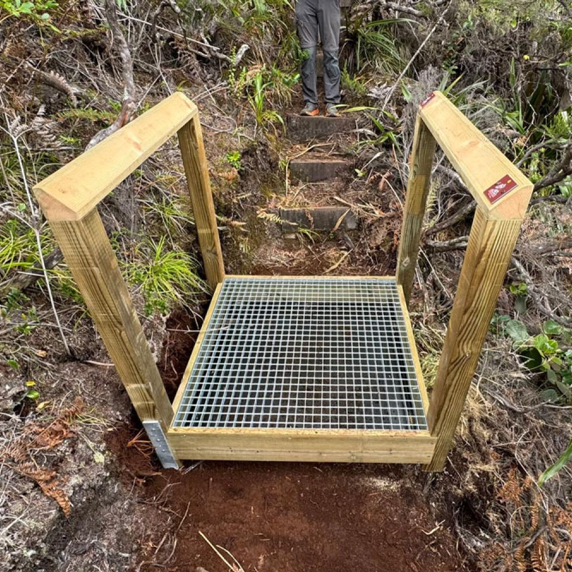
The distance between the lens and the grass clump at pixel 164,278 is 189 cm.
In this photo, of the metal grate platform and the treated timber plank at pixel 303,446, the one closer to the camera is the treated timber plank.
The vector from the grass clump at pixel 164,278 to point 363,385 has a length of 92 cm.
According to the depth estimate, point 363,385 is 164 cm from the camera.
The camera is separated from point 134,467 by 147 cm.
